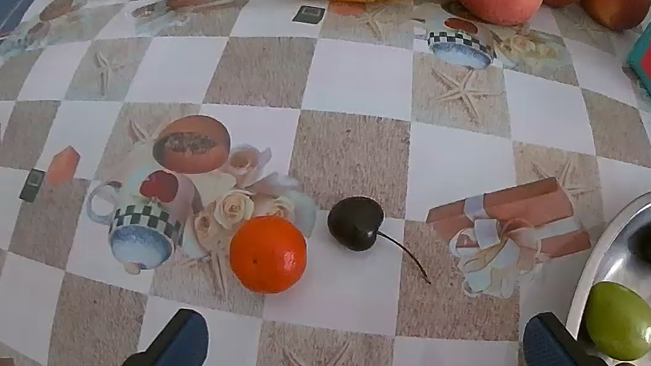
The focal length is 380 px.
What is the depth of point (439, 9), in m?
0.276
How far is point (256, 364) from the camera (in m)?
0.170
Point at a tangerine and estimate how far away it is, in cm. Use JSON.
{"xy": [268, 249], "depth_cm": 16.4}
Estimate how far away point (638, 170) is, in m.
0.226
